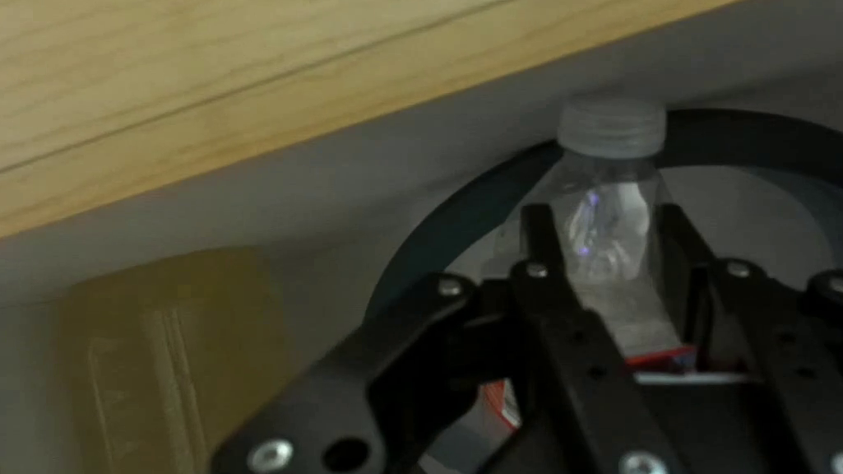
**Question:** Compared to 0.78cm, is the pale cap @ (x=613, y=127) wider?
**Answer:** Yes

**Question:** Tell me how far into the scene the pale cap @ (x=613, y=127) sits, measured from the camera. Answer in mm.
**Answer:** ~166mm

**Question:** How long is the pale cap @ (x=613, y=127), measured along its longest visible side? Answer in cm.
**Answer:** ~3.0cm

